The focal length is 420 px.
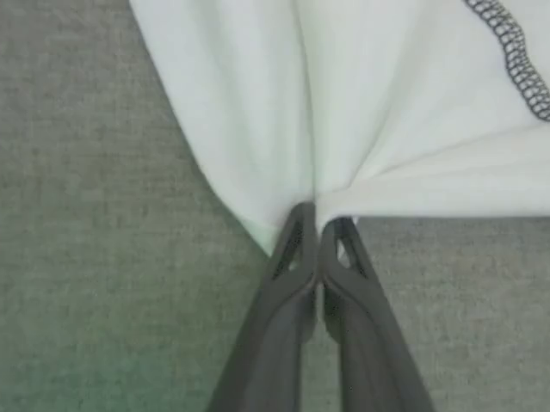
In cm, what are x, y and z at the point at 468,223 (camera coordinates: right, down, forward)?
(5.2, 0.5, 11.0)

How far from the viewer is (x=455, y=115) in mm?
116

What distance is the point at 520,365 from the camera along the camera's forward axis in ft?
0.358

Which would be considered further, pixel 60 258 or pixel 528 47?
pixel 528 47

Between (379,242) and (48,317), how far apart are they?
78 mm

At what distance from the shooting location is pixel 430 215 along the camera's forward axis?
10.8cm

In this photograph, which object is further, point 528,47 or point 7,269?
point 528,47

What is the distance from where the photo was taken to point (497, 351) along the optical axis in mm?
108

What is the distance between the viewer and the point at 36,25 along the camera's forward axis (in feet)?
0.309

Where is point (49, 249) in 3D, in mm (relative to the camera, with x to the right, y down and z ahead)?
(-47, 9, 92)

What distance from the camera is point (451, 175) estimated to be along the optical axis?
0.364 ft

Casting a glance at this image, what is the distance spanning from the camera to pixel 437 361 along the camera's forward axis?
10.6cm

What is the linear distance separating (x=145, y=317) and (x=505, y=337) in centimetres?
9.1

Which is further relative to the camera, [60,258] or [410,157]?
[410,157]

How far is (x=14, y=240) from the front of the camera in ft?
0.298

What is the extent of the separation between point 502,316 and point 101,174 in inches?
4.18

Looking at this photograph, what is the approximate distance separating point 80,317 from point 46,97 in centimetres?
4.9
